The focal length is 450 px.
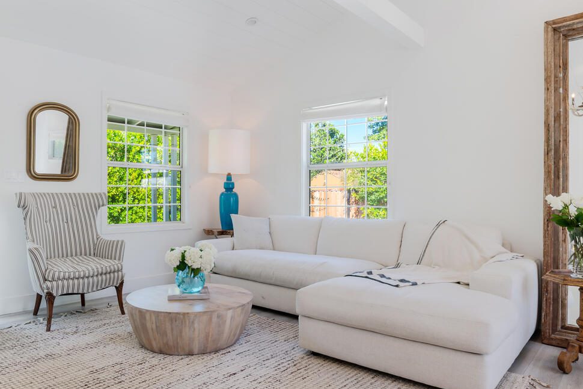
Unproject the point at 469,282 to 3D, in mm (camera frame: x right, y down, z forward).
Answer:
(1048, 523, 2710)

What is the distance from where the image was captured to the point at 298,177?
497 centimetres

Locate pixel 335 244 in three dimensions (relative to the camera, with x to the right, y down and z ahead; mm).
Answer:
(402, 463, 4183)

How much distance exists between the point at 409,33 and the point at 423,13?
1.22 ft

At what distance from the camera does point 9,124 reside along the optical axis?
12.1ft

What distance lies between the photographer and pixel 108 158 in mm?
4509

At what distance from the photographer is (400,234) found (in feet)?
12.8

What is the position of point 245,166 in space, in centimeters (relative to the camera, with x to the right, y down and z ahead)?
(-54, -33, 525)

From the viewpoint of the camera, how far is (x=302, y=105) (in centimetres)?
494

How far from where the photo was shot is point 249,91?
17.9ft

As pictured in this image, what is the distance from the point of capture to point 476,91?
3788 mm

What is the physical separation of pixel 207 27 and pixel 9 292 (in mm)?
2976

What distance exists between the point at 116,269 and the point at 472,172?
303 cm

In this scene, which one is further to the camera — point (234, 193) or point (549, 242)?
point (234, 193)

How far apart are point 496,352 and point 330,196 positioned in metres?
2.77

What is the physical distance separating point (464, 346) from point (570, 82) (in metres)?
2.14

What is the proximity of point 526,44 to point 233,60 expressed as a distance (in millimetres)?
2859

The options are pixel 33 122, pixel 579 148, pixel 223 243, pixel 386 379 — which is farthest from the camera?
pixel 223 243

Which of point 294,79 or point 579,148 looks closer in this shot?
point 579,148

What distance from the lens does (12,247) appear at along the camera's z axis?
147 inches

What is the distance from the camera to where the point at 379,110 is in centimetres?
440

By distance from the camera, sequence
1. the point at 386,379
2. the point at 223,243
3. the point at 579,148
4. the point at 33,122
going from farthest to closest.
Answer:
the point at 223,243 → the point at 33,122 → the point at 579,148 → the point at 386,379

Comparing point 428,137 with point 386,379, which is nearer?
point 386,379
